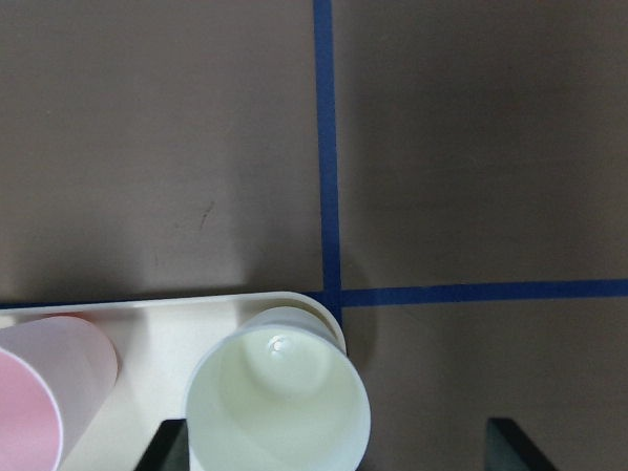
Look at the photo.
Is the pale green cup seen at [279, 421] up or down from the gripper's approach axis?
Down.
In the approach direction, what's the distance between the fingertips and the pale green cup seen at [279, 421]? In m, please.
Approximately 0.102 m.
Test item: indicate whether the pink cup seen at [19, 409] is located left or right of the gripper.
Left.
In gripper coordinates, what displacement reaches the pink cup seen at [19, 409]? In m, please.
Left by 0.164 m, then down by 0.036 m, then forward by 0.093 m.
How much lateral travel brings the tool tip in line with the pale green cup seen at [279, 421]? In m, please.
Left by 0.026 m.
